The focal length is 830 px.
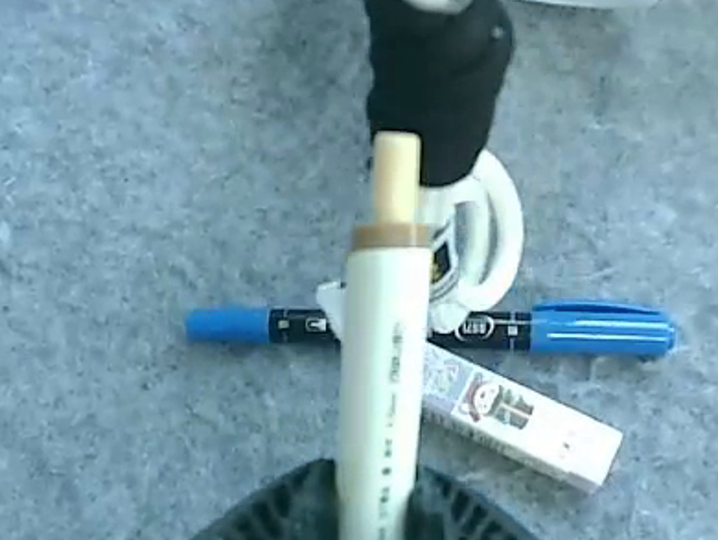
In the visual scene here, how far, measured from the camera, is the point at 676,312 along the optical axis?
0.241 meters

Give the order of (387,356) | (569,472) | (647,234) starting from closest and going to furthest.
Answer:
(387,356) < (569,472) < (647,234)

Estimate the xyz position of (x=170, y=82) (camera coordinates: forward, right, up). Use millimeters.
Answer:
(298, -65, 64)

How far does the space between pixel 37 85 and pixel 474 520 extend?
250 mm

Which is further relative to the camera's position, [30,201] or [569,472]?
[30,201]

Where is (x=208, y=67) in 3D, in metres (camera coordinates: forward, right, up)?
(0.299, -0.052, 0.070)

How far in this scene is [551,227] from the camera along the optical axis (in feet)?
0.847

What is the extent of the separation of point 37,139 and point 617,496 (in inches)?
8.66

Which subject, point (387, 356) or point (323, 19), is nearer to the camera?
point (387, 356)

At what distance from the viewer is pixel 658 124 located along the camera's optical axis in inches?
10.59

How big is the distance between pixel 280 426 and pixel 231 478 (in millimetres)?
20

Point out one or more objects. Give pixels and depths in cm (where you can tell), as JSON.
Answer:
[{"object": "blue marker", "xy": [567, 328], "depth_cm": 23.4}, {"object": "white ring", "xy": [496, 233]}, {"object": "cream pen", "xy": [385, 347], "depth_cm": 11.3}, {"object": "small eraser-like block", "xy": [529, 419], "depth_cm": 21.9}]

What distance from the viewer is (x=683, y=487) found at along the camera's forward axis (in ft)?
0.721

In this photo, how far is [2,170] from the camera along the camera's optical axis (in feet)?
0.949

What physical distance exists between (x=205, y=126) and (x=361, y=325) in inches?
7.49

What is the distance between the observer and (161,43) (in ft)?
1.002

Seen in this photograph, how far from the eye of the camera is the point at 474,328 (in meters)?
0.237

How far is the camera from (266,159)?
281mm
